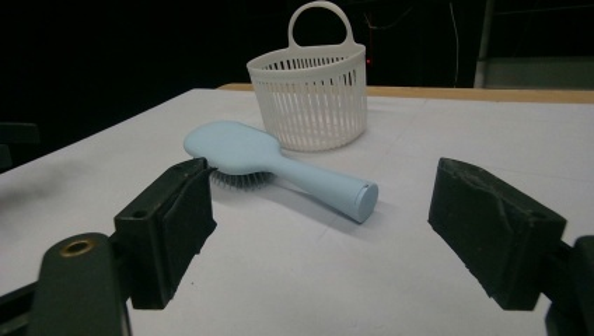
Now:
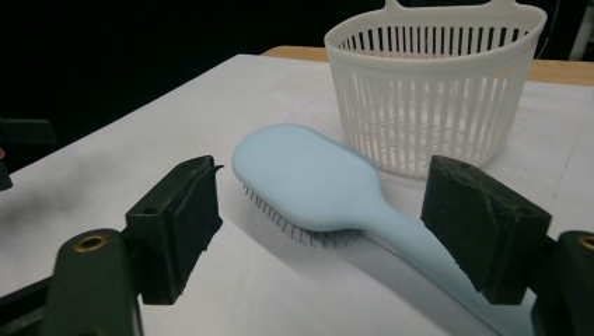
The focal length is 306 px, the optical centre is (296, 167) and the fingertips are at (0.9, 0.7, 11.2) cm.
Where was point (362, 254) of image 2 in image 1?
[271, 192]
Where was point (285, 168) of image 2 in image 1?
[219, 143]
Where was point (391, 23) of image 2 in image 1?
[294, 56]
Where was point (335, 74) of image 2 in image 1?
[255, 86]
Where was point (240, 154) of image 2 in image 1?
[190, 139]
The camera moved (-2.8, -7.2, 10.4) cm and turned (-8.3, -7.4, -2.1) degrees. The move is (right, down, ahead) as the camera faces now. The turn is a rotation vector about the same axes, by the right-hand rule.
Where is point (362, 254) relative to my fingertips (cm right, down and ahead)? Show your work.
Match in image 1: (271, 192)
Lens distortion: small
Corrected for the turn = (271, 192) rotated by (8.3, 7.4, 2.1) degrees = (311, 147)
Disparity in y = 147 − 254 = -107 px
Pixels from centre = 147 − 167 = -20 px
Depth = (focal length × move down − pixels from centre × move ahead) ÷ disparity = (306 × (-7.2) − (-20) × 10.4) ÷ (-107) = (-2203.2 − (-208)) ÷ (-107) = -1995.2 ÷ (-107) = 18.6 cm
Right of the camera = (x − centre x) × depth ÷ focal length = (362 − 296) × 18.6 ÷ 306 = 4.0 cm
Down from the camera = (y − centre y) × depth ÷ focal length = (254 − 167) × 18.6 ÷ 306 = 5.3 cm
From the fingertips = (right, down, depth) − fingertips = (4.0, 5.3, 18.6) − (0.9, 0.7, 11.2) = (3.1, 4.6, 7.4) cm
Is that point where the fingertips would close? no
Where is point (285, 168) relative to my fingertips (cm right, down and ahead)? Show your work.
Match in image 1: (219, 143)
Lens distortion: small
Corrected for the turn = (219, 143) rotated by (8.3, 7.4, 2.1) degrees = (260, 97)
Disparity in y = 97 − 168 = -71 px
Pixels from centre = 97 − 167 = -70 px
Depth = (focal length × move down − pixels from centre × move ahead) ÷ disparity = (306 × (-7.2) − (-70) × 10.4) ÷ (-71) = (-2203.2 − (-728)) ÷ (-71) = -1475.2 ÷ (-71) = 20.8 cm
Right of the camera = (x − centre x) × depth ÷ focal length = (285 − 296) × 20.8 ÷ 306 = -0.7 cm
Down from the camera = (y − centre y) × depth ÷ focal length = (168 − 167) × 20.8 ÷ 306 = 0.1 cm
From the fingertips = (right, down, depth) − fingertips = (-0.7, 0.1, 20.8) − (0.9, 0.7, 11.2) = (-1.6, -0.6, 9.6) cm
Is that point where the fingertips would close? no
